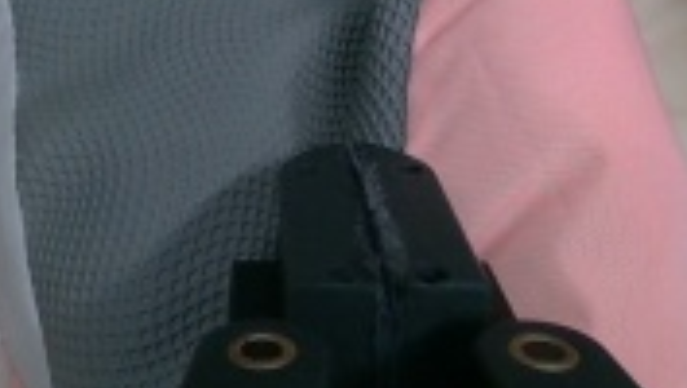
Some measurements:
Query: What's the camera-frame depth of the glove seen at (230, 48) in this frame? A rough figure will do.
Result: ~0.14 m
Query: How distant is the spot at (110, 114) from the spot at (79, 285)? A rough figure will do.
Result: ~0.03 m
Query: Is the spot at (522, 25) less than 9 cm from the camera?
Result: no
